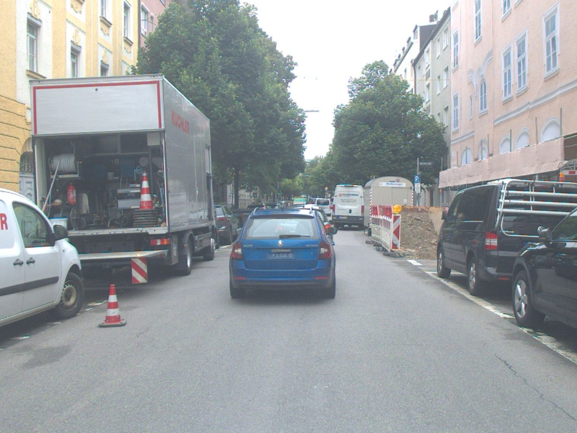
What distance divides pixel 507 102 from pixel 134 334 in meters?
23.3

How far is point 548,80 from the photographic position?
2268 cm

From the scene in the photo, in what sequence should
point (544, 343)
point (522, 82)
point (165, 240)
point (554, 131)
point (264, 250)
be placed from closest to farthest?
1. point (544, 343)
2. point (264, 250)
3. point (165, 240)
4. point (554, 131)
5. point (522, 82)

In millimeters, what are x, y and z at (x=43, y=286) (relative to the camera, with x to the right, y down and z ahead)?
(-3008, 820, 8203)

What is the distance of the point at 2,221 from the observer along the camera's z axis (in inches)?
295

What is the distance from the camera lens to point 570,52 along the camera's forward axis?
20.7m

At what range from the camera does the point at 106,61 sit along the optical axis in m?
30.6

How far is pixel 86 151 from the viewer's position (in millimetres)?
14213

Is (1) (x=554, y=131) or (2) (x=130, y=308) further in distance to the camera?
(1) (x=554, y=131)

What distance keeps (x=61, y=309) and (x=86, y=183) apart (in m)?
5.82

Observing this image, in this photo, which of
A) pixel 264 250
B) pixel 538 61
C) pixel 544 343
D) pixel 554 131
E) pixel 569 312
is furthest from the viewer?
pixel 538 61

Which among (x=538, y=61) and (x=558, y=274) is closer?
(x=558, y=274)

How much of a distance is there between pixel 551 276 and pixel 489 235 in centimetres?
345

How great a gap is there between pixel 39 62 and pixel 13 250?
18.0 metres

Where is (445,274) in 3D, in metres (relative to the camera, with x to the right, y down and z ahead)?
(3.50, 1.24, 14.49)

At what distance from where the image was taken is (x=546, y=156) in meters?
20.9

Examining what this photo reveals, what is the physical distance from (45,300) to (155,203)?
4.65 metres

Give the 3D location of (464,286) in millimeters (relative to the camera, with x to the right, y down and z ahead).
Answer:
(3438, 1297, 12679)

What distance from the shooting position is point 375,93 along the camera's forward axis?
46.8m

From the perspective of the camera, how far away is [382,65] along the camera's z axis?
48.4m

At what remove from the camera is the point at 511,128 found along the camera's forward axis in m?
26.9

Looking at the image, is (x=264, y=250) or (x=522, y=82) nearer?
(x=264, y=250)

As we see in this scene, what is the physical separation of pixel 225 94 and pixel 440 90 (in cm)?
2533
